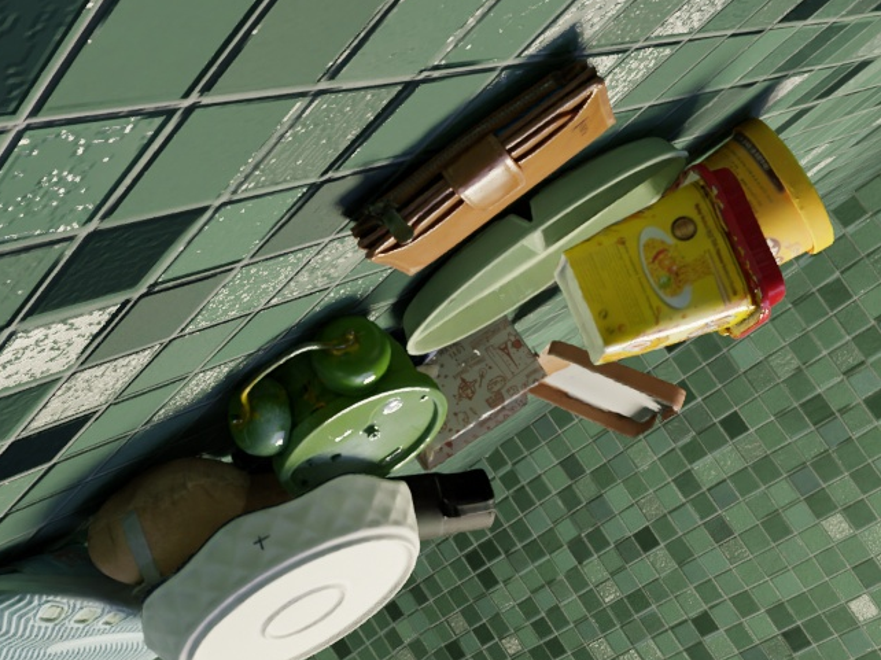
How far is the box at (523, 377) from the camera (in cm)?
119.8
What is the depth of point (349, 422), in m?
0.930
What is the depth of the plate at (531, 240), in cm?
86.4
